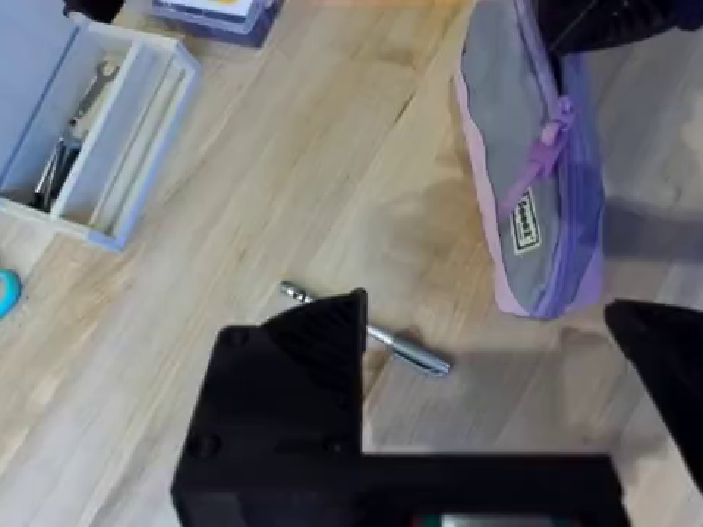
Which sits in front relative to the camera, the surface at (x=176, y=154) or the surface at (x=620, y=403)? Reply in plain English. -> The surface at (x=620, y=403) sits closer.
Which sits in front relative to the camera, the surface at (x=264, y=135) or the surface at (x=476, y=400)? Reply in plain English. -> The surface at (x=476, y=400) sits closer.
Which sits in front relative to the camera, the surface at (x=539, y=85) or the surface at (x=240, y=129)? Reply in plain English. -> The surface at (x=539, y=85) sits closer.
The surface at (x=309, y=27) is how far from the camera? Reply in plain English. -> Looks like 47.6 centimetres.
